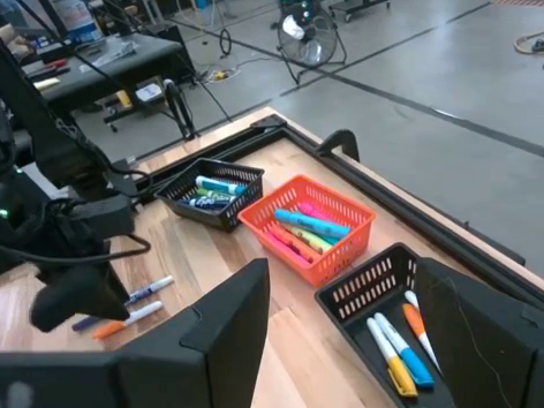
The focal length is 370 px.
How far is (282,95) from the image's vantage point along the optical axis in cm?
321.0

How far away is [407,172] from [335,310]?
1.71 metres

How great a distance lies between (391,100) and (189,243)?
2392 mm

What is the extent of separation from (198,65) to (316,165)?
425.5 cm

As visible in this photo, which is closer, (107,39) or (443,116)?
(107,39)

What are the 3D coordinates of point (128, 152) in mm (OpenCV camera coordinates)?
(-1122, -405, 3061)

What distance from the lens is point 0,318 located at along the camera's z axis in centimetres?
57.0

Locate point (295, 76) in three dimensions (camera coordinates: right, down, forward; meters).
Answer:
(0.225, -1.173, 3.440)

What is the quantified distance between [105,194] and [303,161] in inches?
13.88

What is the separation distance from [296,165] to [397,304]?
1.122ft

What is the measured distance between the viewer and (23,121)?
564 millimetres

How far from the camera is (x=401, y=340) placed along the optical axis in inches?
13.67

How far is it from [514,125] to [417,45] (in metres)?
1.66

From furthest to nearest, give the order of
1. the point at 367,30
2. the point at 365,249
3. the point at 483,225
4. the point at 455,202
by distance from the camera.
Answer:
the point at 367,30 > the point at 455,202 > the point at 483,225 > the point at 365,249

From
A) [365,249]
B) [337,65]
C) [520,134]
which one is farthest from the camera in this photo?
[337,65]

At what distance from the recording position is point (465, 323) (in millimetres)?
75

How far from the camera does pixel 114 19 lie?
135.9 centimetres

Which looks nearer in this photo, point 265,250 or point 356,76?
point 265,250

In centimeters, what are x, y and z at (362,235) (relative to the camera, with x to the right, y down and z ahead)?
(10.7, 3.7, 43.4)

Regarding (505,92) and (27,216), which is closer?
(27,216)

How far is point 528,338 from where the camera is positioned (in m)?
0.06

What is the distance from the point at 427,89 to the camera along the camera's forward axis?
8.552ft

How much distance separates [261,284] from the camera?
9.1cm
